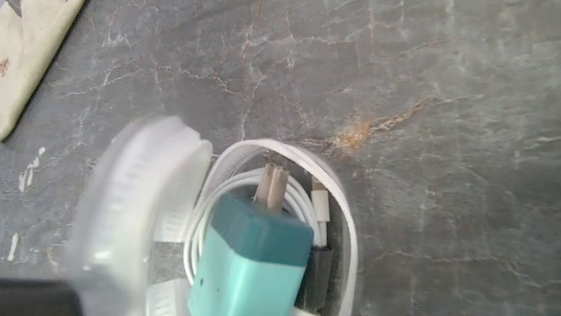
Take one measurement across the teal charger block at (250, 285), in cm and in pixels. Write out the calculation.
Physical span ≈ 4.1 cm
Endpoints: (197, 269), (295, 299)
Apparent span = √((295 − 197)² + (299 − 269)²) = 102 px
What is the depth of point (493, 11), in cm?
12.6
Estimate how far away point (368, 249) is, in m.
0.13
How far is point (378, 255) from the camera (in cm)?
12.6
